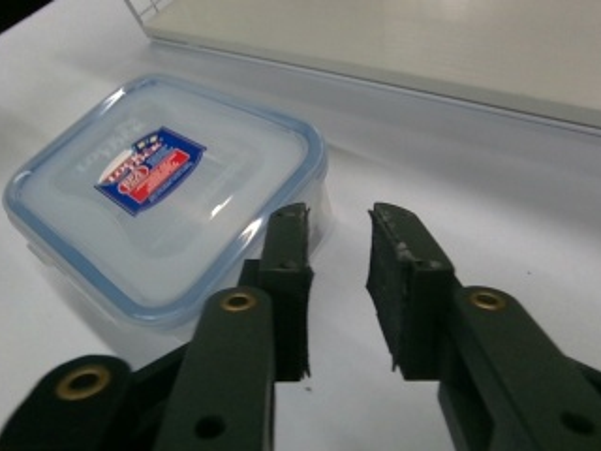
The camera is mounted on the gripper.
Query: Which is the more distant of the point at <509, 32> and the point at <154, 337>?
Result: point at <509, 32>
Query: Please determine how far apart the point at <509, 32> and the point at <111, 136> are. [centimeters] Round it.
Result: 20
Query: Is the point at <280, 421> further away from the camera than the point at <412, 109>?
Result: nope
Query: The point at <342, 106> is how far from the camera? [centimeters] Round it.
Result: 23
Query: depth from camera for the point at <106, 173>
[centimeters] Round it.
Result: 16
Query: Report the depth value at the point at <111, 136>. [centimeters] Round it.
Result: 18
Query: For the log: distance between the point at <412, 109> and the point at <280, 421>? [centimeters] Round it.
Result: 16
